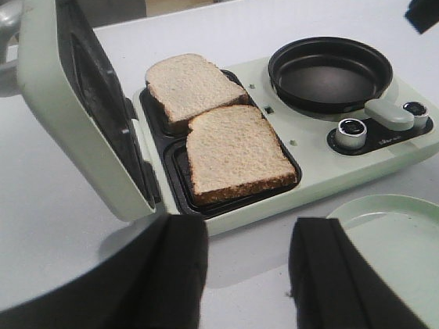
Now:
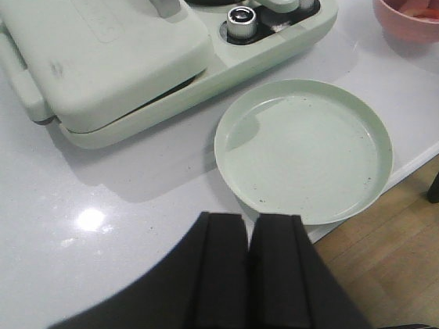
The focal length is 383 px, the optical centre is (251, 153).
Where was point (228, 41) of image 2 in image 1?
[334, 149]
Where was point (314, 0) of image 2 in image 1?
[427, 119]
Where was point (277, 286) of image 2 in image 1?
on the gripper
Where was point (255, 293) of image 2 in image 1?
on the gripper
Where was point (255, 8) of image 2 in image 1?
[365, 120]
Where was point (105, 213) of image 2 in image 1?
hidden
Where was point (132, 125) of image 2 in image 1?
[232, 221]
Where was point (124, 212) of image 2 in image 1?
[209, 311]
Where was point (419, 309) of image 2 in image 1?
out of view
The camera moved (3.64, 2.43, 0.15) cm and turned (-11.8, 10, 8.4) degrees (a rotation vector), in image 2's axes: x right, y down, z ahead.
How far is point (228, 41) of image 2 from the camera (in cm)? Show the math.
Same point in image 1: (334, 149)
Lens distortion: small
Corrected for the turn = (334, 149) rotated by (11.8, -10, -8.4) degrees = (260, 62)
Disparity in x = 260 - 228 = 32 px
Pixels from centre = 260 - 251 = 9 px
Depth = (focal length * move right - pixels from centre * move ahead) / disparity = (383 * 3.64 - 9 * 0.15) / 32 = (1394.12 - 1.35) / 32 = 1392.77 / 32 = 43.5 cm
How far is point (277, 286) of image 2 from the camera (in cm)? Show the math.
Same point in image 1: it moves with the camera, so can't triangulate
Estimated depth: about 8.1 cm
